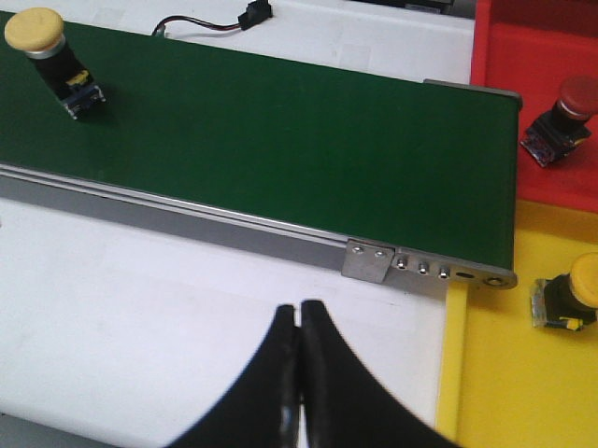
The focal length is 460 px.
Looking at this image, would you say the yellow tray at (x=519, y=382) sits more than 12cm from the gripper's fingertips in a direct line?
A: No
B: Yes
Answer: B
To bring the yellow button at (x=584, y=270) over to the yellow tray at (x=519, y=382), does the robot need to move it down or up in the image?
A: down
B: up
Answer: A
Tell me if the yellow button is on the right or left side of the gripper as shown in the photo.
A: left
B: right
Answer: B
Will the fingertips go beyond the yellow button if the gripper is pushed forward 30cm?
A: No
B: Yes
Answer: B
